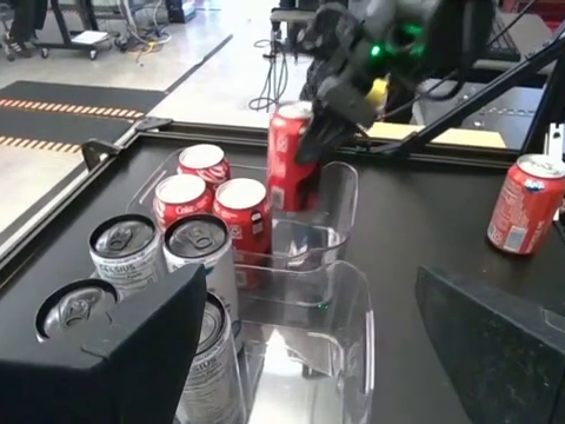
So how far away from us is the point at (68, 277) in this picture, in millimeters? 505 mm.
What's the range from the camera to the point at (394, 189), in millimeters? 657 mm.
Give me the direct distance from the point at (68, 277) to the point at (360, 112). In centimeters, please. 42.9 cm.
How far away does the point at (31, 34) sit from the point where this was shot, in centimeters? 418.8 cm.
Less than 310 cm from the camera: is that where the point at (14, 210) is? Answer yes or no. Yes.
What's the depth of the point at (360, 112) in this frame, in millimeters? 344 mm.
